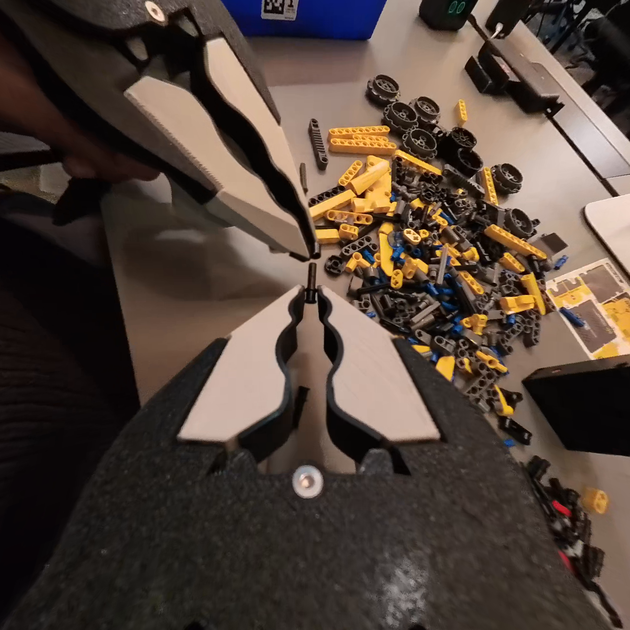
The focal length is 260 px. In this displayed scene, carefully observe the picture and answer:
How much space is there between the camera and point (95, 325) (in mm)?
155

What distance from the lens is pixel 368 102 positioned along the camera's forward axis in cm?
29.5

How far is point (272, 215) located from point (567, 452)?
0.877 feet

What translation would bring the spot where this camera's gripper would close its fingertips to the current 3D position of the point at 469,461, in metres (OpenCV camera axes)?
(0.035, 0.047, -0.093)

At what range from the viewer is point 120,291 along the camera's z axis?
16.0 cm

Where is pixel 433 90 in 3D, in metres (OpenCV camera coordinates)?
(0.153, -0.290, 0.342)

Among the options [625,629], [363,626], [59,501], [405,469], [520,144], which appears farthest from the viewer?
[520,144]

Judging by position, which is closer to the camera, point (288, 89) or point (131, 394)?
point (131, 394)

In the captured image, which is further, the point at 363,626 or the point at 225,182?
the point at 225,182

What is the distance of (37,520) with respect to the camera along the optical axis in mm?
102

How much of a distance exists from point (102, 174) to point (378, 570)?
0.19 m

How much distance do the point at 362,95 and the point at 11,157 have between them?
1.099 feet

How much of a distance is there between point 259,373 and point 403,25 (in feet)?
1.83

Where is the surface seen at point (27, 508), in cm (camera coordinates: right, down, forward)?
(-10.7, 7.2, 9.8)

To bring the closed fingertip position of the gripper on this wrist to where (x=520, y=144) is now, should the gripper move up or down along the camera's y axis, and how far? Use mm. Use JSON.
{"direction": "up", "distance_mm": 211}

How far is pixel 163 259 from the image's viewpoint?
0.17 metres

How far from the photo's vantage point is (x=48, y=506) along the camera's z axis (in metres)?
0.11

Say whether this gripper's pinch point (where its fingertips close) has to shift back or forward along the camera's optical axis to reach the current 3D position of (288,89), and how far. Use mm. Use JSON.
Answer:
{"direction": "forward", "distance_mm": 115}

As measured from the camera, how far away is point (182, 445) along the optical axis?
6.2cm

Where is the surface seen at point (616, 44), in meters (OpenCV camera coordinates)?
(1.379, -1.238, 1.210)

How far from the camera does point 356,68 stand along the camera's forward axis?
0.31 m

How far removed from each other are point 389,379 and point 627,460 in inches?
10.82

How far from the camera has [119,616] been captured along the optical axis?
0.122 ft

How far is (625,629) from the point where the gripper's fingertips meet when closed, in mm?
282

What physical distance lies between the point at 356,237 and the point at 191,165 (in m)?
0.13

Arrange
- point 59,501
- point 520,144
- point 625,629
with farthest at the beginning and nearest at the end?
point 520,144, point 625,629, point 59,501

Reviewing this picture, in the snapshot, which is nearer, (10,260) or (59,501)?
(59,501)
